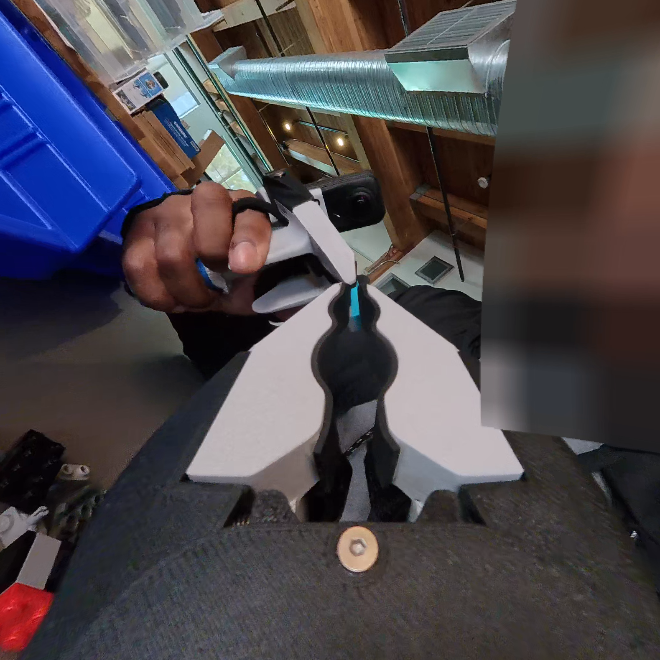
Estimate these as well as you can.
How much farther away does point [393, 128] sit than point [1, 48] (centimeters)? 366.0 centimeters.
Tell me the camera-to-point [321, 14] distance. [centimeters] 301.3 centimeters.
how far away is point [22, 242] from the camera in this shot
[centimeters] 15.9 centimeters.
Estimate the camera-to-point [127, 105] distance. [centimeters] 125.3 centimeters.
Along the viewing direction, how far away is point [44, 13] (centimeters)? 105.6 centimeters.
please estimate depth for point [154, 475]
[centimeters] 6.8 centimeters.
